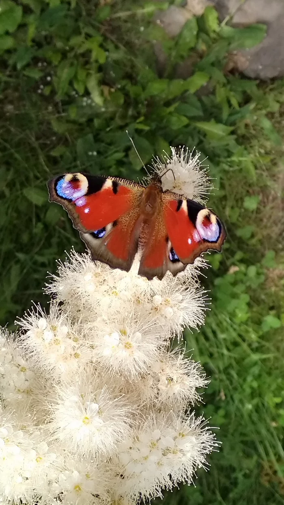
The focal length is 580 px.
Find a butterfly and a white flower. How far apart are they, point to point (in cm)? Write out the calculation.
Butterfly: pixel (137, 223), depth ≈ 17.7 cm
White flower: pixel (89, 419), depth ≈ 15.6 cm
Gap across the image ≈ 5.5 cm
Depth gap = 17.7 - 15.6 = 2.1 cm
Total distance = √(gap across the image² + depth gap²) = √(5.5² + 2.1²) = 5.9 cm
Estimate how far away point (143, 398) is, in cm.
17.9
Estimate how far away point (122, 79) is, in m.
0.24
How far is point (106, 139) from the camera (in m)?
0.24
